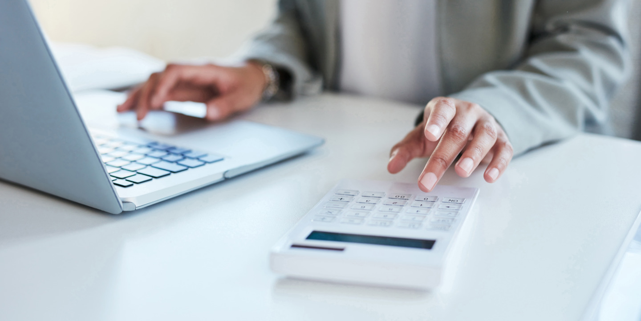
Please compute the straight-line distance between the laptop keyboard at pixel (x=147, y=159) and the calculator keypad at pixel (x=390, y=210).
~23 cm

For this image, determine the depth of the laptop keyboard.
~56 cm

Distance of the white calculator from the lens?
~41 cm

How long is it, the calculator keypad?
~10 cm

